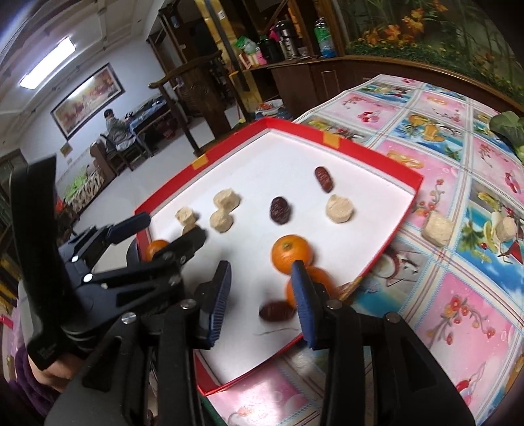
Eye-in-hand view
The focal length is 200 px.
Input: For the tray at [268, 160] to reach the location of the wrinkled dark red date at [279, 210], what distances along the camera's left/right, up/down and forward/back are needed? A rough figure will do.
Output: 1cm to the right / 7cm down / 8cm back
Input: Is the wrinkled dark red date too wide for the jaws at an opening of 4cm?
Output: no
